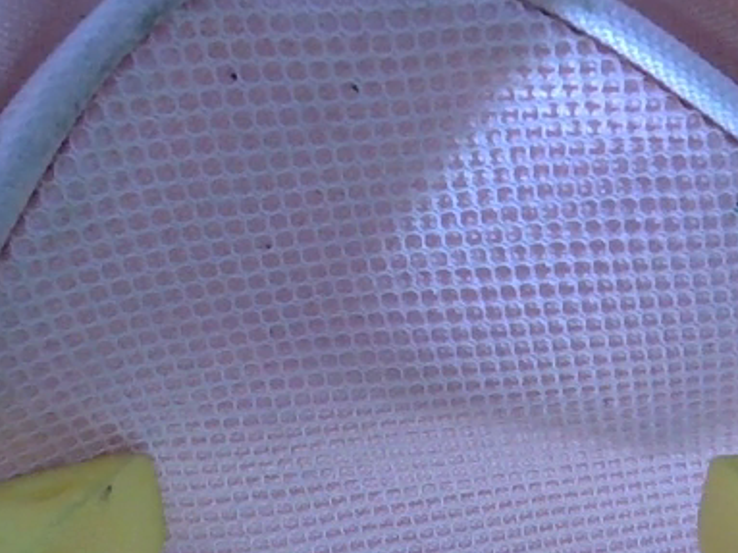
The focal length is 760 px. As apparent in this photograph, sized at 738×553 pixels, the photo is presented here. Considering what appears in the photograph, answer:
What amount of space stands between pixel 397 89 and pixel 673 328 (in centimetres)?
4.7

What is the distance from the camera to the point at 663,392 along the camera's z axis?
100 millimetres

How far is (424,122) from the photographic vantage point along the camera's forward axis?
84 millimetres

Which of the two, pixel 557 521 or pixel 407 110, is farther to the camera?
pixel 557 521

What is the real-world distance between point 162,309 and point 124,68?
0.026 meters

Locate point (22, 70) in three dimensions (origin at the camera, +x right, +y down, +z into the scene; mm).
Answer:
(-39, -23, 85)

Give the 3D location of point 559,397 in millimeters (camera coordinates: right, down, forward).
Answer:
(25, 15, 98)

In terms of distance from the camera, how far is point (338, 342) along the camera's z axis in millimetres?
92

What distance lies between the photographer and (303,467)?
9.7 cm

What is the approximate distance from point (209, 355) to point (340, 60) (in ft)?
0.120

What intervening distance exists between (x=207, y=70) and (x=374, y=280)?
3.0 cm

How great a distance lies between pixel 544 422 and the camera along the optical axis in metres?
0.100

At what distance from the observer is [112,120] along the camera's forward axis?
0.079m

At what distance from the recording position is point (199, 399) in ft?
0.297

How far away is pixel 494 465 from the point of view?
10.2cm

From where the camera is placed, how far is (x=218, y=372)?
9.0 centimetres

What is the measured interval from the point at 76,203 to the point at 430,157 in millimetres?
38

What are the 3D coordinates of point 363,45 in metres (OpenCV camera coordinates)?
(-0.001, -0.025, 0.080)

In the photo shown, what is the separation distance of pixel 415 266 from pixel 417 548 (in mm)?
39

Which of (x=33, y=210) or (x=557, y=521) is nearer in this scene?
(x=33, y=210)
